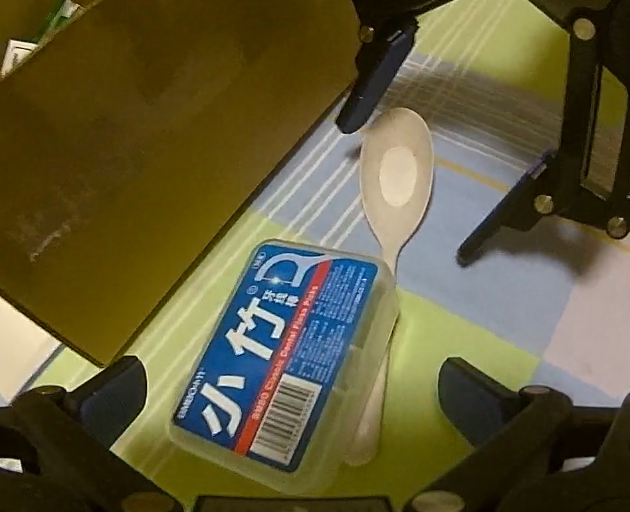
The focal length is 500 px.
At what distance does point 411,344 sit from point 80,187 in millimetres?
131

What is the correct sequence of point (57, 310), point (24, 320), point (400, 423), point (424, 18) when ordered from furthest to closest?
point (424, 18)
point (24, 320)
point (400, 423)
point (57, 310)

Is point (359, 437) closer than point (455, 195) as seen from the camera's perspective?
Yes

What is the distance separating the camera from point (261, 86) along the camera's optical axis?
0.625 feet

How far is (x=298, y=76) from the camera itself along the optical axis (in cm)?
21.1

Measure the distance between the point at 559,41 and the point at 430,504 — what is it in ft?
1.02

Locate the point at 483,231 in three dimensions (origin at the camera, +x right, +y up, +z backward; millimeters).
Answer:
(66, 9, -187)

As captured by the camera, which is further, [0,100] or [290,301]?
[290,301]

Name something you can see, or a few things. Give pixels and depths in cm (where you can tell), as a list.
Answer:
- white spoon (398,164): 21.8 cm
- clear plastic floss-pick box (290,357)
- open cardboard box (98,149): 13.5 cm

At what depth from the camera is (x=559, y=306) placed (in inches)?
7.38

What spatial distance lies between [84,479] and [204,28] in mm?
136

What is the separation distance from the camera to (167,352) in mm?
196

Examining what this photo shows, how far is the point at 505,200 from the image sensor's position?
0.572 ft

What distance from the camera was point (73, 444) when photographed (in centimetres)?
7.3

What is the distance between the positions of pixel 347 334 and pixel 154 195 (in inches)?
3.23

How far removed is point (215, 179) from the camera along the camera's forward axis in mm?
196

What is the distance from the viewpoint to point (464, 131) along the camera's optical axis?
0.24 metres

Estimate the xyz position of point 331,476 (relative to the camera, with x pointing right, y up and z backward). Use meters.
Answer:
(0.006, -0.073, -0.152)
